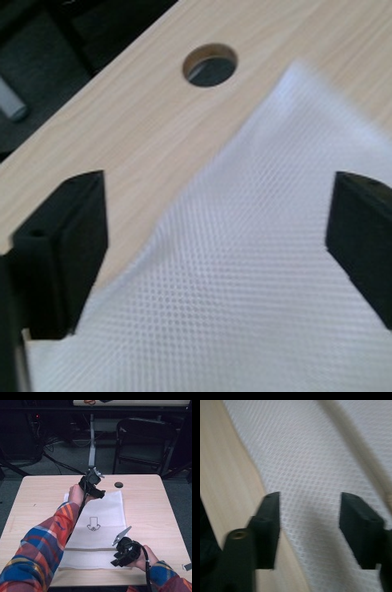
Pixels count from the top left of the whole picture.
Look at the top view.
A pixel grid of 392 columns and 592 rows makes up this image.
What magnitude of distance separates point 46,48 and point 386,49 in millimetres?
1326

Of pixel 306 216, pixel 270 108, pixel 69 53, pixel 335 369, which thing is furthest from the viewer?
pixel 69 53

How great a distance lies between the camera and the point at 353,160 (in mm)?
246

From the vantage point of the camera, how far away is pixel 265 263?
0.761 feet

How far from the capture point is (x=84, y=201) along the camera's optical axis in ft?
0.285

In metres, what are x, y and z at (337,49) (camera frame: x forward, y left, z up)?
(0.287, -0.115, 0.119)

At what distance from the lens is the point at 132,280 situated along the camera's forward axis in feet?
0.810

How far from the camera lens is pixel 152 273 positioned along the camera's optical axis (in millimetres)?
245

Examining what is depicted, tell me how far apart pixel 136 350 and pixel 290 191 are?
14.7 cm

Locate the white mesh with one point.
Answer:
(273, 270)

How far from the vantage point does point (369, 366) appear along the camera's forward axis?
0.644 feet

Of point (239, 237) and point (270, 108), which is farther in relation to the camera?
point (270, 108)

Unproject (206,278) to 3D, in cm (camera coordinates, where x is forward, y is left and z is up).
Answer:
(23.6, -0.7, -5.5)

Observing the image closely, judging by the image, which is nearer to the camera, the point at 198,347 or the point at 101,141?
the point at 198,347

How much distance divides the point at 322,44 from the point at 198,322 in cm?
23.9

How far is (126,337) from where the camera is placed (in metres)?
0.232

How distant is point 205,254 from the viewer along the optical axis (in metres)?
0.243

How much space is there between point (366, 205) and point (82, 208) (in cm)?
7.0
